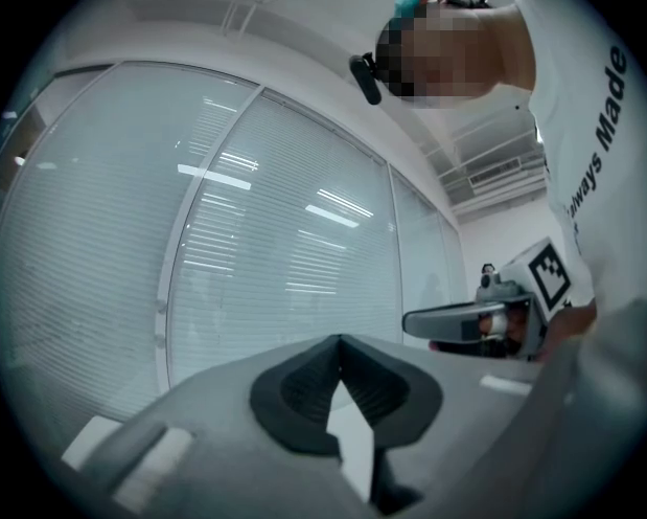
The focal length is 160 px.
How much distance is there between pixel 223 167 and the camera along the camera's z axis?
0.507 metres

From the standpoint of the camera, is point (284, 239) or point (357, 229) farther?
point (357, 229)

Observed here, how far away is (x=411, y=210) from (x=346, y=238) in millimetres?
985

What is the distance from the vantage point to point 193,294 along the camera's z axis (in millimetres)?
393

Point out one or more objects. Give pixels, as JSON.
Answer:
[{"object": "slatted glass wall", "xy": [254, 263]}]

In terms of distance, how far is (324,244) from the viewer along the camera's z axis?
2.360ft

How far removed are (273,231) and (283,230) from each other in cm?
4.5

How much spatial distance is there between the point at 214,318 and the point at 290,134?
94.6cm

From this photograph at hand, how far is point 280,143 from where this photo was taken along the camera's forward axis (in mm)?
693

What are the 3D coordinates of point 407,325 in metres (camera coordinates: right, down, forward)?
(0.094, 0.076, 0.158)

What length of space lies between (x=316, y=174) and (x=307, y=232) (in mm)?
356

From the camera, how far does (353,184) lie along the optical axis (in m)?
0.944

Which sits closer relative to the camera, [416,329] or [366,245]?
[416,329]

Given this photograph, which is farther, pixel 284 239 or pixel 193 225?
pixel 284 239

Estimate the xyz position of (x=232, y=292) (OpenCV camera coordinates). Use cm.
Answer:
(-29.1, 10.5, 46.3)

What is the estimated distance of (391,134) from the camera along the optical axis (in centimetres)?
159.0

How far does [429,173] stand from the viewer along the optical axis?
207.9 centimetres

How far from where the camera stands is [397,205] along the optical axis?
48.52 inches
